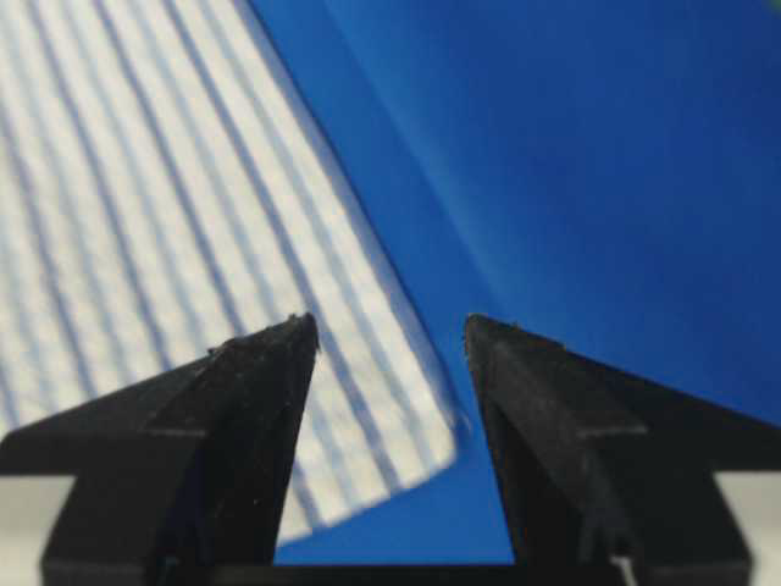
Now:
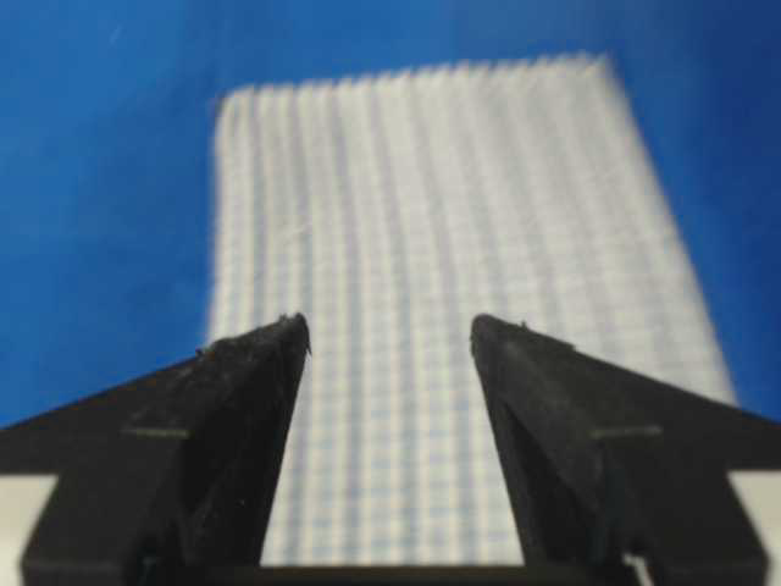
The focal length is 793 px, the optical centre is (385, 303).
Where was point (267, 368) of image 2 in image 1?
on the gripper
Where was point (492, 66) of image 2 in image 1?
out of view
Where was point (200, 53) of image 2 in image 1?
out of view
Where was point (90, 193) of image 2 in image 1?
out of view
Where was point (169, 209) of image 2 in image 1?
out of view
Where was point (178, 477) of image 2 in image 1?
on the gripper
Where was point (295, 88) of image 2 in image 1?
out of view
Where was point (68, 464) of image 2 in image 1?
on the gripper
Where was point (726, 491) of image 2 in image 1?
on the gripper
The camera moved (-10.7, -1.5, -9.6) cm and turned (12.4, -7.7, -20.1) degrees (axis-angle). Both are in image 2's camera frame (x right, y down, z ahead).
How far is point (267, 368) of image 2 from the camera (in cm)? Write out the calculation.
In image 1: it moves with the camera, so can't triangulate
Depth ≈ 11.8 cm
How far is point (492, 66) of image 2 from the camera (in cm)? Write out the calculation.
In image 1: out of view, so can't triangulate
Depth ≈ 53.0 cm
